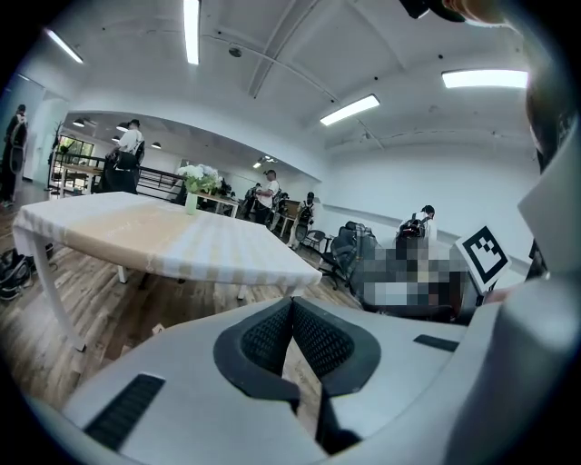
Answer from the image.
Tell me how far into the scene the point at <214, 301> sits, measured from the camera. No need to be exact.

About 1.1 m.

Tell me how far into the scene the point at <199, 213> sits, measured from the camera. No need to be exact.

About 0.9 m.

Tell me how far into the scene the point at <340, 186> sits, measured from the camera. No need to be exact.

About 3.8 m.

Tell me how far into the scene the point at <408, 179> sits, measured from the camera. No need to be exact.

About 2.3 m.

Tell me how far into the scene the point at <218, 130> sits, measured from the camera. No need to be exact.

About 2.6 m.

